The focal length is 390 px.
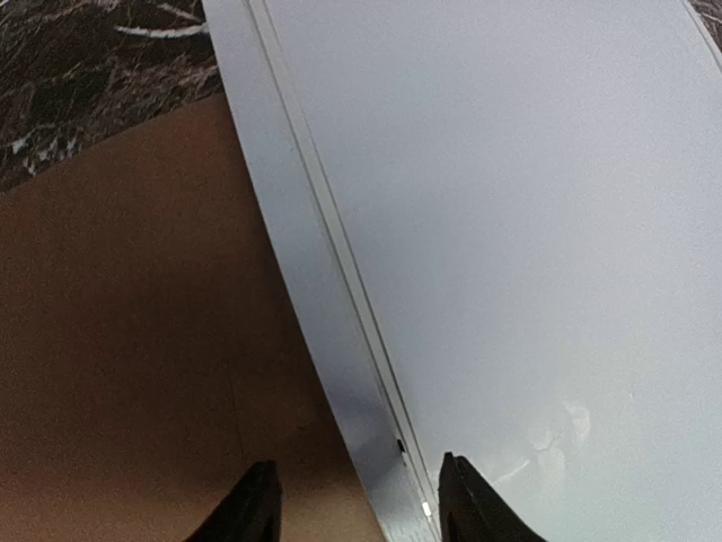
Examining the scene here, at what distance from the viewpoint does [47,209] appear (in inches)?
4.62

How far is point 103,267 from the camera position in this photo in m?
0.118

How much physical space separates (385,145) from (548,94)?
79mm

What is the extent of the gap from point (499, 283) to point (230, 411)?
0.328 ft

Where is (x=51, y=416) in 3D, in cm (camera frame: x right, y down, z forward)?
(-11.3, 5.4, 10.9)

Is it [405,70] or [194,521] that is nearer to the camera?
[194,521]

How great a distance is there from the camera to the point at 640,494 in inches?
4.83

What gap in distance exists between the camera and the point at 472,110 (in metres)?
0.133

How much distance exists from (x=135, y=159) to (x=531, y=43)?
0.568 feet

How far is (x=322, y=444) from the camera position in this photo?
0.119m

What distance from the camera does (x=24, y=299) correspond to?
0.112 metres

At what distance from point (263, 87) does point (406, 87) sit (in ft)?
0.173

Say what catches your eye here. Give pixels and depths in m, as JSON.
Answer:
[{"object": "brown backing board", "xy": [125, 316], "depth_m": 0.117}, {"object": "white sheet", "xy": [519, 225], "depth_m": 0.129}]

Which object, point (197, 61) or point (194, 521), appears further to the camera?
point (197, 61)

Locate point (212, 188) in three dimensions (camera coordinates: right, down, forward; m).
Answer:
(-0.047, -0.029, 0.125)

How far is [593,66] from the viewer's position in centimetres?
14.4

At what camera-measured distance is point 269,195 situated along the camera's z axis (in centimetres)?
12.4
